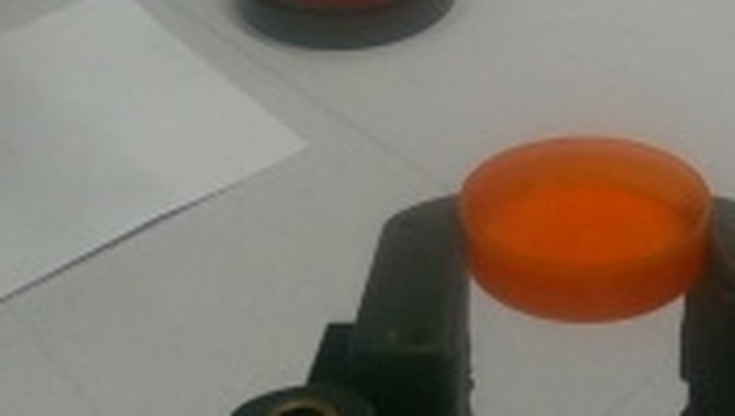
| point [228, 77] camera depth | 10.3 inches. |
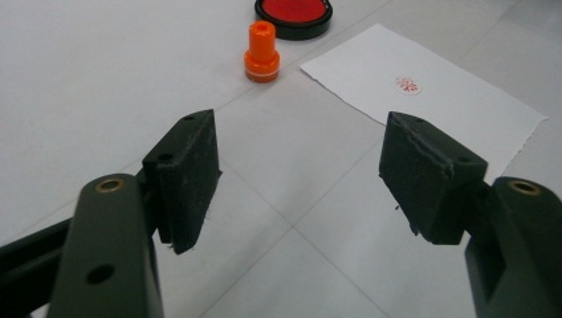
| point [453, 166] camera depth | 2.9 inches. |
